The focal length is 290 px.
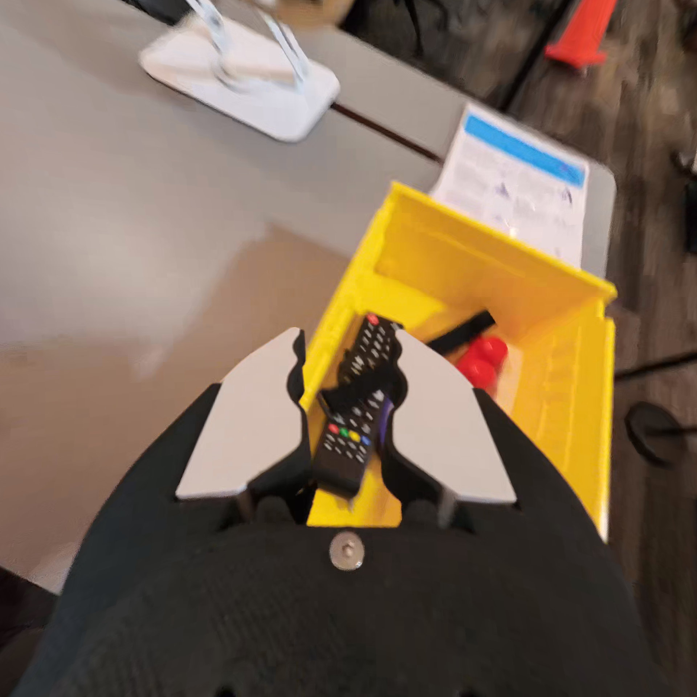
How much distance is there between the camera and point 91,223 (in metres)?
0.299

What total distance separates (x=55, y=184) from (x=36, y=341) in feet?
0.578

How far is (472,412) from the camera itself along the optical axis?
0.085m

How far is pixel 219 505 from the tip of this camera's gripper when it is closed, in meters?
0.097

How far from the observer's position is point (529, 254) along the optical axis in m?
0.253

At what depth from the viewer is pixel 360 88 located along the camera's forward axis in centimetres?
44.2

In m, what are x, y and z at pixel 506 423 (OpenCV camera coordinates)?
(0.044, 0.021, 0.082)

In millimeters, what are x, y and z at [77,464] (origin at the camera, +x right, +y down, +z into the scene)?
(-214, 92, 231)

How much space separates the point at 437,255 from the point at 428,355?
0.210 metres

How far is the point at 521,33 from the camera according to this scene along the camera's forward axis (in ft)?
6.819

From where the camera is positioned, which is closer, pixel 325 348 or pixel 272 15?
pixel 325 348

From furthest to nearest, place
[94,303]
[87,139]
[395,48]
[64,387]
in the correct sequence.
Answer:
[395,48], [87,139], [94,303], [64,387]

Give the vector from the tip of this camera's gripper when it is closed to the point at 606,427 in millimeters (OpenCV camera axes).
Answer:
(182, 63, 60)

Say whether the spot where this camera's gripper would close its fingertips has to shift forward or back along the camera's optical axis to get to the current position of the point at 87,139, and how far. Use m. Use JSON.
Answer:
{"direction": "forward", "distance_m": 0.185}

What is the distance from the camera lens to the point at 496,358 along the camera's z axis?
0.950 feet

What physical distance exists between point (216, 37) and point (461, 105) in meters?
0.375

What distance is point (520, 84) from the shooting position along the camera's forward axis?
1.478 meters

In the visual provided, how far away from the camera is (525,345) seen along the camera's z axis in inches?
12.57

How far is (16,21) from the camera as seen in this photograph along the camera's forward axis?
1.205 feet

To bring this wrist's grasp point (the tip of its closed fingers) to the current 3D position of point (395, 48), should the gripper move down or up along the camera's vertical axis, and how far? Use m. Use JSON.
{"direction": "up", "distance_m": 1.779}

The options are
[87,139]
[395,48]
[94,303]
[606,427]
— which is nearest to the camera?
[606,427]

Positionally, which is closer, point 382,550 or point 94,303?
point 382,550

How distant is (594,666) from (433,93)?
24.95 inches

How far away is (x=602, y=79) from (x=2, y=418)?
3390mm

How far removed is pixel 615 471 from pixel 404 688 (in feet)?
4.990

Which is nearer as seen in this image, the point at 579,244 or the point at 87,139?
the point at 87,139

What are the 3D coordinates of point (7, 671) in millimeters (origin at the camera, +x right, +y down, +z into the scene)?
(-208, 197, 178)
